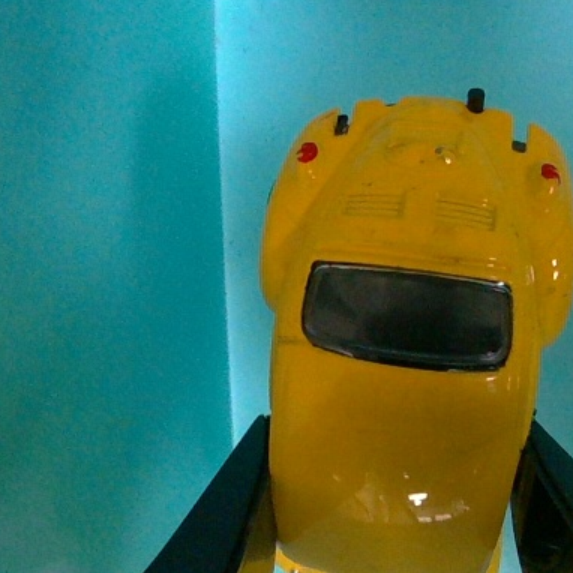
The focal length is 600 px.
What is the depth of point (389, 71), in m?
0.159
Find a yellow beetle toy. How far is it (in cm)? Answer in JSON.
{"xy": [395, 450], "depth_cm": 7.8}
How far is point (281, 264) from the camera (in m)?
0.088
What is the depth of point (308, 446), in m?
0.079
